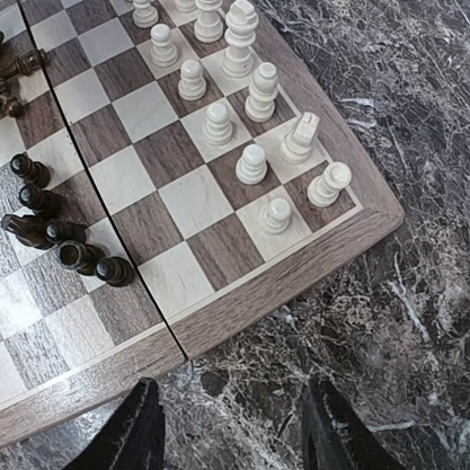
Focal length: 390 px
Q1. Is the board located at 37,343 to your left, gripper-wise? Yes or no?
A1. Yes.

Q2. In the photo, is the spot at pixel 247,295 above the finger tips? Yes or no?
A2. Yes.

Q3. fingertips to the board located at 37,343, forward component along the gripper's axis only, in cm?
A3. 6.6

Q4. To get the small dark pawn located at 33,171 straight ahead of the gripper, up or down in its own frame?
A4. up

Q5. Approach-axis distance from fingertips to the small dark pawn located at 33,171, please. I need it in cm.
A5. 11.2

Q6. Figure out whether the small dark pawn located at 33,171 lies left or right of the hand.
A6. left

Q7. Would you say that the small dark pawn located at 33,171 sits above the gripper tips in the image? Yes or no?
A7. Yes.

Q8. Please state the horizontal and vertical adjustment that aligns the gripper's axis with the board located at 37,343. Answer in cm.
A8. 10.4 to the left and 5.8 down

